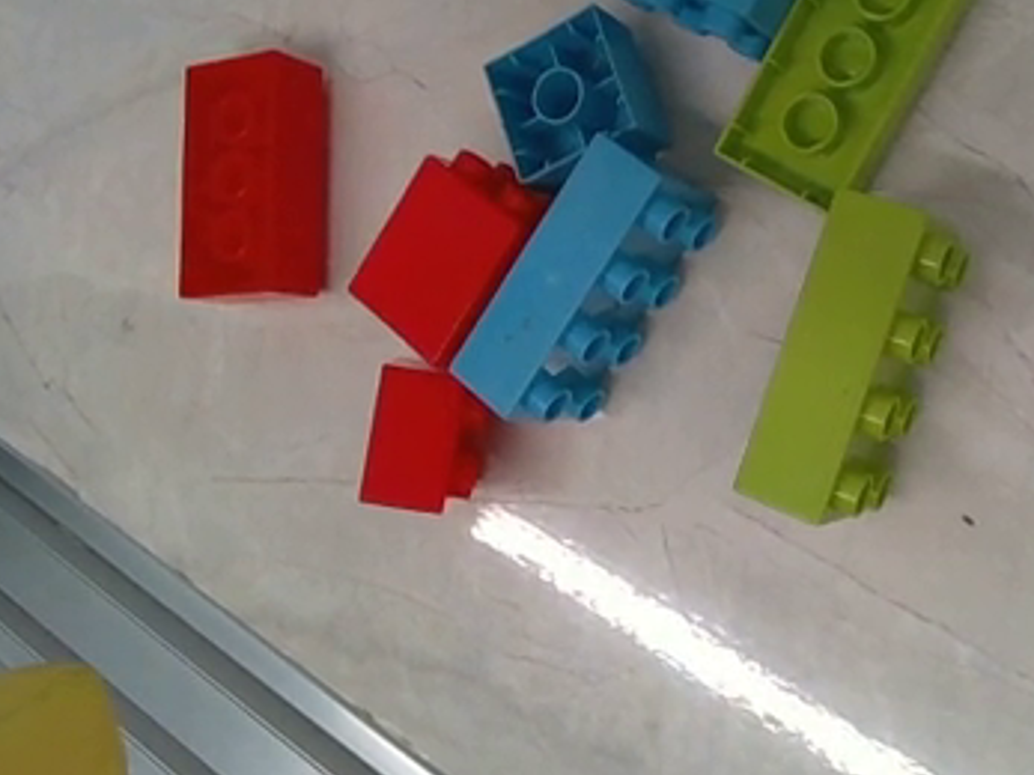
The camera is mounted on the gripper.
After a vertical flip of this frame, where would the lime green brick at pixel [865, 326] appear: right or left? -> right
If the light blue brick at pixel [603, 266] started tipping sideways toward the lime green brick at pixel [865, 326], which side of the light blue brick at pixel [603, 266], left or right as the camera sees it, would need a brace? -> right
